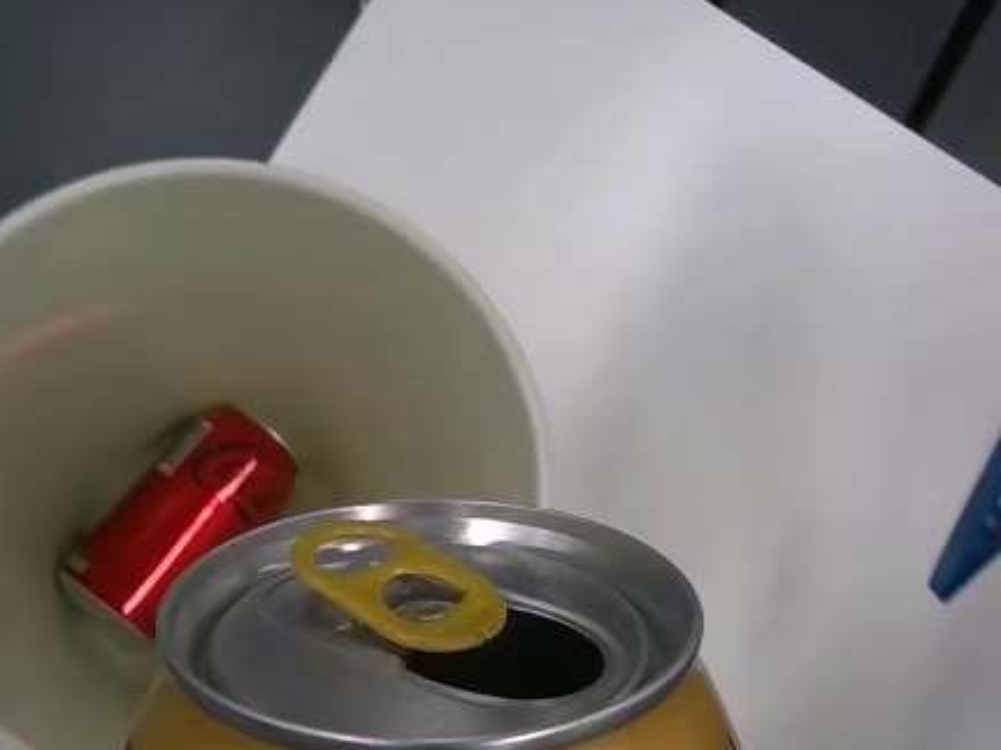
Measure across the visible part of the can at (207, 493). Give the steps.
Physical span ≈ 12.0 cm
Endpoints: (100, 614), (267, 427)
Span in the image = √((267 − 100)² + (614 − 427)²) = 251 px
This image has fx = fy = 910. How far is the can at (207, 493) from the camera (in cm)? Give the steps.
Depth = focal length × physical span / span in the image = 910 × 12.0 / 251 = 43.5 cm
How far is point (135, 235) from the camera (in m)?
0.312
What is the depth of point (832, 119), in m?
0.690
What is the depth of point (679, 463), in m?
0.592
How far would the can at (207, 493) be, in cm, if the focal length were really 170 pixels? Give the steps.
Depth = focal length × physical span / span in the image = 170 × 12.0 / 251 = 8.1 cm
